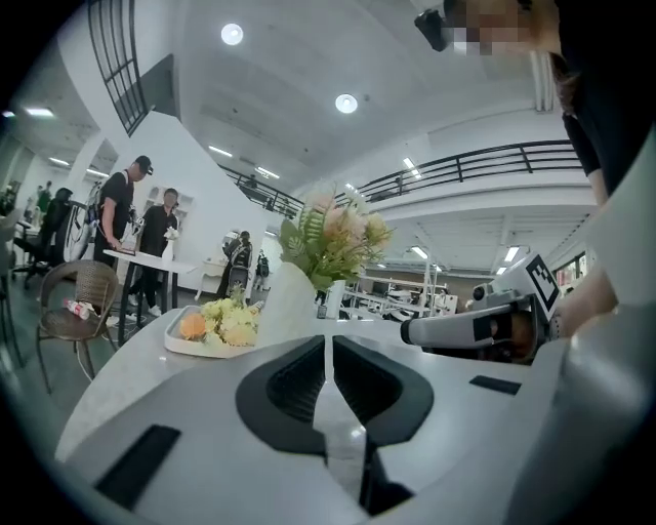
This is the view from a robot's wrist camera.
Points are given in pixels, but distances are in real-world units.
Euclidean distance pixel column 396, row 202 to pixel column 263, row 169	6.19 m
Euclidean distance pixel column 315, row 127 to pixel column 461, row 199	4.60 m
Euclidean distance pixel column 417, row 143 to pixel column 402, row 213	3.02 m
pixel column 317, row 163 distance from lens	5.42 m
farther item, pixel column 402, row 213 vs pixel column 417, row 143	pixel column 417, row 143
